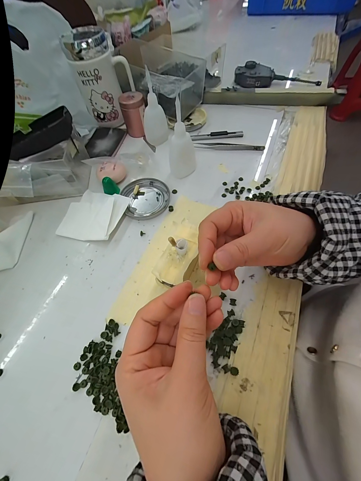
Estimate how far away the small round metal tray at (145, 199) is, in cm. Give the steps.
Opposite edges: (120, 194), (170, 194)
Actual span ~ 7.9 cm
Span in pixels = 170 - 120 = 50 px
Focal length ~ 200 px
Distance = focal length * actual span / span in pixels = 200 * 7.9 / 50 = 31.6 cm
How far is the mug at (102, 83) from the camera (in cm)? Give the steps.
Opposite edges: (82, 26), (123, 124)
Actual span ~ 19.8 cm
Span in pixels = sqrt((123 - 82)**2 + (124 - 26)**2) = 106 px
Distance = focal length * actual span / span in pixels = 200 * 19.8 / 106 = 37.4 cm
